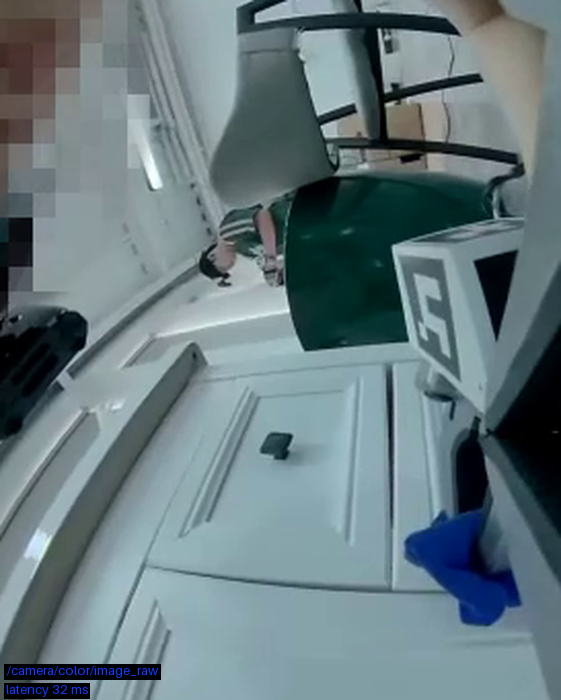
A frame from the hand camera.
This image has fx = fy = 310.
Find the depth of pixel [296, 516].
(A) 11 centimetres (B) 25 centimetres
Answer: (B) 25 centimetres
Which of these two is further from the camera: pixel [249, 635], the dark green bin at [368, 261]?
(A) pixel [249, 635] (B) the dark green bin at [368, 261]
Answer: (B) the dark green bin at [368, 261]
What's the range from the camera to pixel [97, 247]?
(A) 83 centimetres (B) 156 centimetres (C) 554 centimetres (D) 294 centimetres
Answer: (D) 294 centimetres
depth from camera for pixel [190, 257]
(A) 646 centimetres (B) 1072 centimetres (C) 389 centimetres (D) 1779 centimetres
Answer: (C) 389 centimetres
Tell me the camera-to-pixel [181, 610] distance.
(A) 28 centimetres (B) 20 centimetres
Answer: (B) 20 centimetres
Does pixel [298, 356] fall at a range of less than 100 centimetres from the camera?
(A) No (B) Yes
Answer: (B) Yes
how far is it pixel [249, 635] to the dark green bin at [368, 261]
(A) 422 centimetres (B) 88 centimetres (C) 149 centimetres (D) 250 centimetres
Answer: (B) 88 centimetres
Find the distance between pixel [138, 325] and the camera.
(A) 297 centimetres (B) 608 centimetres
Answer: (A) 297 centimetres
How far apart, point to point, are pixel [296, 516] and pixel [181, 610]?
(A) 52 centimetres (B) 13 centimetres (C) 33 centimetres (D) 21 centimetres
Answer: (B) 13 centimetres
